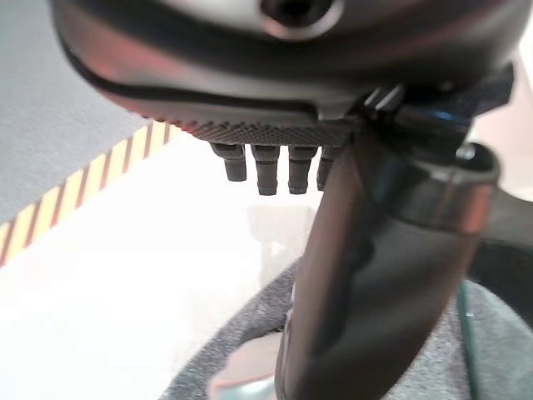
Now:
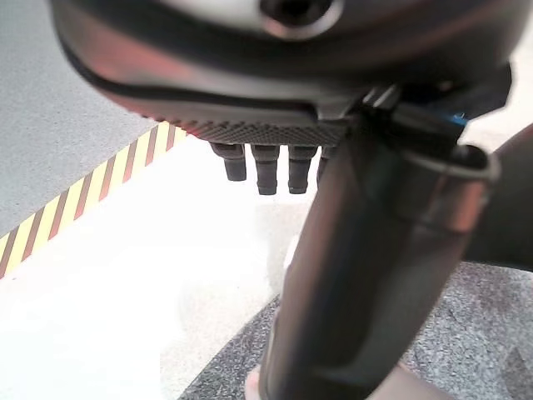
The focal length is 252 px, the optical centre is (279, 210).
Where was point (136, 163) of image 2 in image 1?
[133, 156]
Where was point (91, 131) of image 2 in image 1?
[89, 124]
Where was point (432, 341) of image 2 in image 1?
hidden
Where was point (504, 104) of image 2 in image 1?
on the gripper
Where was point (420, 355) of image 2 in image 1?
hidden
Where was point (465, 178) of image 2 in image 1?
on the gripper
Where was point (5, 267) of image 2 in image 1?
out of view
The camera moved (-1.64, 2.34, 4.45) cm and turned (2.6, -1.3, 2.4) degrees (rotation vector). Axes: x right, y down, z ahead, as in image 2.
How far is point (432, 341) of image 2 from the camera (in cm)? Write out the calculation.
In image 1: hidden, so can't triangulate
Estimated depth ≈ 46.0 cm
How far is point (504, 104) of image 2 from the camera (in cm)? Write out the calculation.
In image 1: it moves with the camera, so can't triangulate
Estimated depth ≈ 6.7 cm
